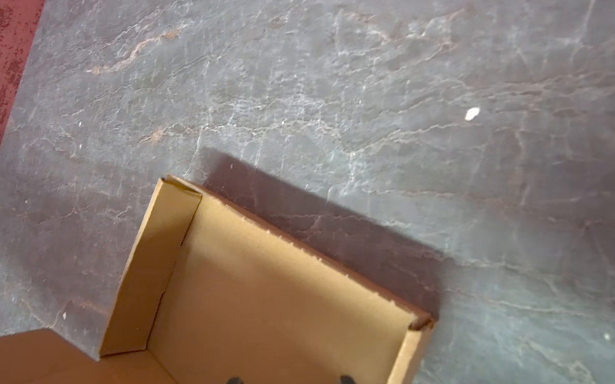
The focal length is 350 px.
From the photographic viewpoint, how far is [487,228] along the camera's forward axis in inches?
7.21

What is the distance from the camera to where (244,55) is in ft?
0.96

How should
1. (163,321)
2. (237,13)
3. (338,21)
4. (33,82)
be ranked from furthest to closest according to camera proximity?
1. (33,82)
2. (237,13)
3. (163,321)
4. (338,21)

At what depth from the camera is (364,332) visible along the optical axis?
0.20m

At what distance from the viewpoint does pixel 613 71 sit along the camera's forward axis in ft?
0.56

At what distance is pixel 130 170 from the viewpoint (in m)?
0.34

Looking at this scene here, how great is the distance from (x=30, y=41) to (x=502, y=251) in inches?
30.09

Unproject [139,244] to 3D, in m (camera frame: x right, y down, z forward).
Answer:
(-0.126, 0.037, 0.252)

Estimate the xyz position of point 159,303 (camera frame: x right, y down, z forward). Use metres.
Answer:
(-0.126, 0.088, 0.283)

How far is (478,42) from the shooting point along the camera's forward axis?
7.96 inches

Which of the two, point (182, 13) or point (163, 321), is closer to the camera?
point (163, 321)

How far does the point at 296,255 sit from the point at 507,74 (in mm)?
154

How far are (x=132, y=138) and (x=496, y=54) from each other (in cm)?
32.4

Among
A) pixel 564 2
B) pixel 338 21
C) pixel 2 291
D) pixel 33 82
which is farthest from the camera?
pixel 33 82

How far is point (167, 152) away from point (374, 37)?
0.20 meters

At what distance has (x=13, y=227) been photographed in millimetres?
457

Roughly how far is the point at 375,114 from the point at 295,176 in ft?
0.22

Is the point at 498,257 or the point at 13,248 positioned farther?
the point at 13,248

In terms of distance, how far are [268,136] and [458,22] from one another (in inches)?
5.45

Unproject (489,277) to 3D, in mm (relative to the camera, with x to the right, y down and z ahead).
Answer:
(90, 40, 179)

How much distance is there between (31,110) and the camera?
0.49 m

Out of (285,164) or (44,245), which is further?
(44,245)

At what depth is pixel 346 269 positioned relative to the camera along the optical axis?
0.683 ft
